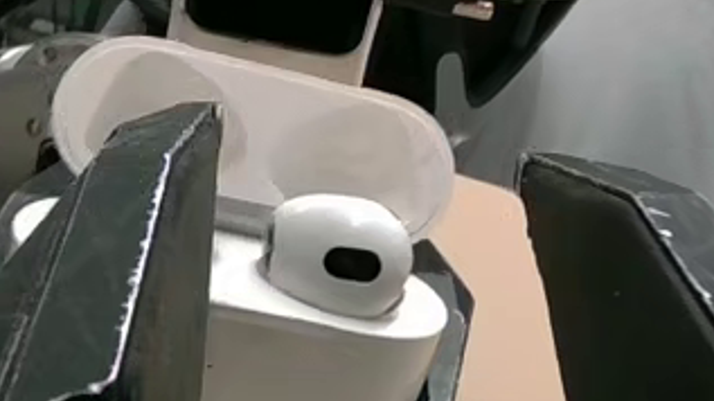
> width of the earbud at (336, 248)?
Best guess: 18 millimetres.
